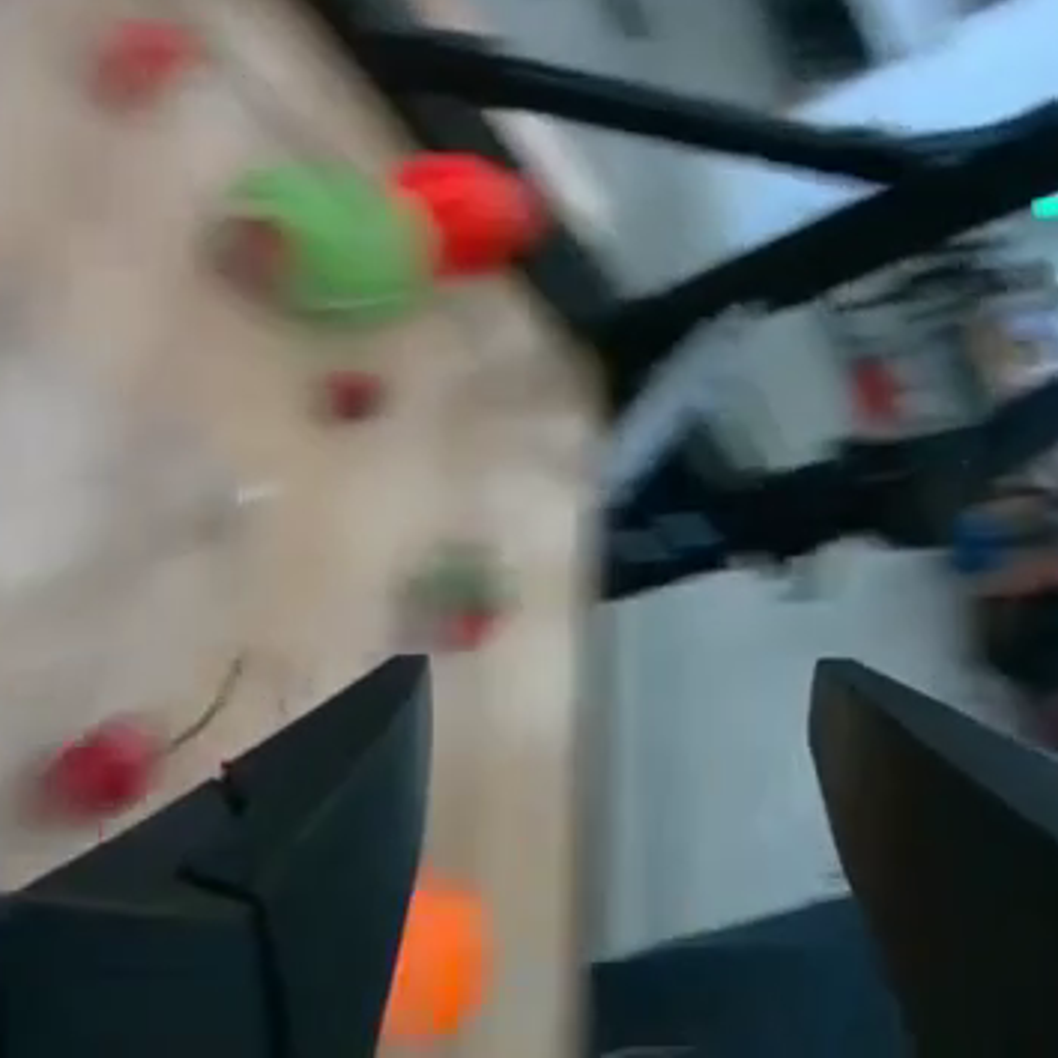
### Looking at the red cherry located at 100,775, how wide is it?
~2.2 centimeters

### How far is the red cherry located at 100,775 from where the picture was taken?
~25.3 centimeters

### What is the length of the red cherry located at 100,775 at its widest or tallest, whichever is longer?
~3.2 centimeters

